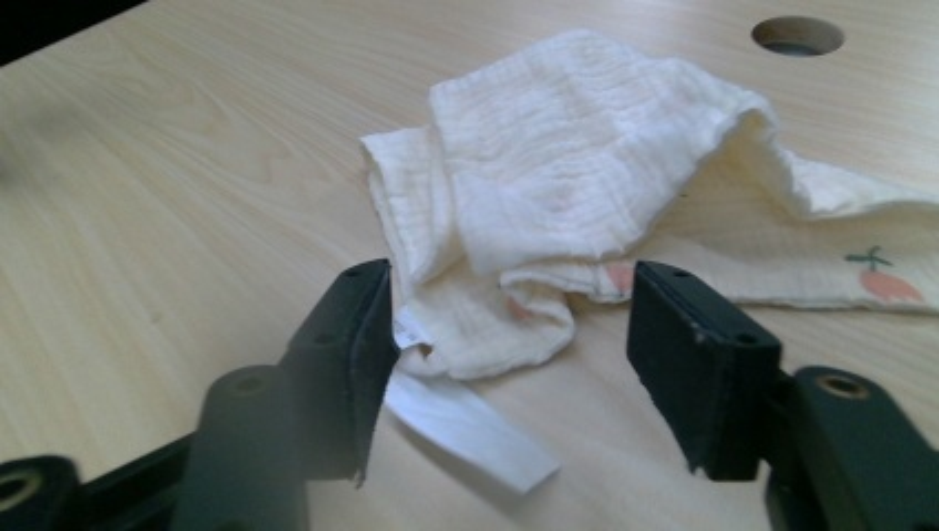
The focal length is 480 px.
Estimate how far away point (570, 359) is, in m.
0.18
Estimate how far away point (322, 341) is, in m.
0.07
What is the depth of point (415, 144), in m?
0.25
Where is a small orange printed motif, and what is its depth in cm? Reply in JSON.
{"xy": [884, 284], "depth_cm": 18.4}
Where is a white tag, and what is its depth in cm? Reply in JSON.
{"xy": [470, 425], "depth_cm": 17.1}
